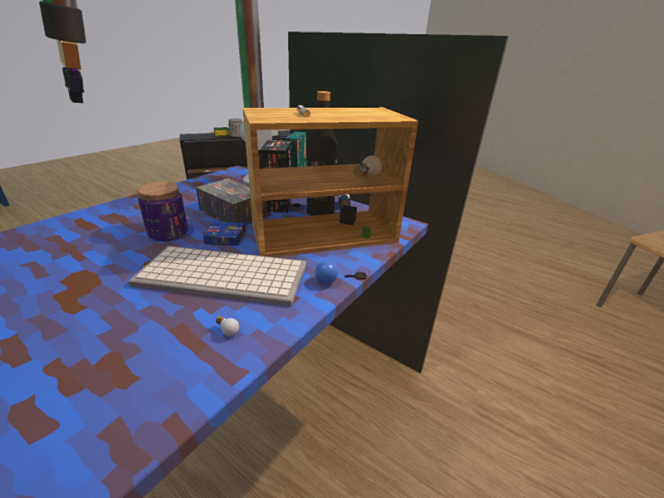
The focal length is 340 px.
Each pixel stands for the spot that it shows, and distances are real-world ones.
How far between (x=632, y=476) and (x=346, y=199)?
141.9 centimetres

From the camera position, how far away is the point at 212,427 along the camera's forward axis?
0.419 m

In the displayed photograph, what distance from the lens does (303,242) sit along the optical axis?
761 millimetres

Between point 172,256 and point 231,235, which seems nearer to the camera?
point 172,256

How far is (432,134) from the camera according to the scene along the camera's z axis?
1.101 metres

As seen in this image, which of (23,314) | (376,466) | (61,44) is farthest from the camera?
(376,466)

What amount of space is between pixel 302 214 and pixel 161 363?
1.745 ft

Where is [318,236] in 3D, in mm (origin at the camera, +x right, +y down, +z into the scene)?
(-32, -28, 787)

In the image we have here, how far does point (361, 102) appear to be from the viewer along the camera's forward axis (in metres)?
1.200

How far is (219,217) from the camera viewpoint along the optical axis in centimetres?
85.8

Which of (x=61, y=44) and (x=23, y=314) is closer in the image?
(x=23, y=314)

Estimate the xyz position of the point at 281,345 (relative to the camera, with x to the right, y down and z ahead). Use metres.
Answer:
(-0.076, 0.146, 0.512)

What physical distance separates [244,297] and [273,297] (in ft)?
0.171

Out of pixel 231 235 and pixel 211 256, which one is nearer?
pixel 211 256

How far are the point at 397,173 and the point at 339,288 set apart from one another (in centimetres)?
29.1

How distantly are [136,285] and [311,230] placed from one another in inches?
15.00

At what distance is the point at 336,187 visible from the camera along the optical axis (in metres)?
0.697

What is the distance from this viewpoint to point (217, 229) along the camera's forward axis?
2.543ft

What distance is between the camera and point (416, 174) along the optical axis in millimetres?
1187

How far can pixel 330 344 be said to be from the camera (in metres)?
1.682

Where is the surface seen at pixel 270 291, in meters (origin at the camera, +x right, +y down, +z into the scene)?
(-0.108, 0.075, 0.595)

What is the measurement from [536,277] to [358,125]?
214.7 centimetres

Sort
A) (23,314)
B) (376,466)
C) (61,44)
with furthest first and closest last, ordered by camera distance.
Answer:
1. (376,466)
2. (61,44)
3. (23,314)
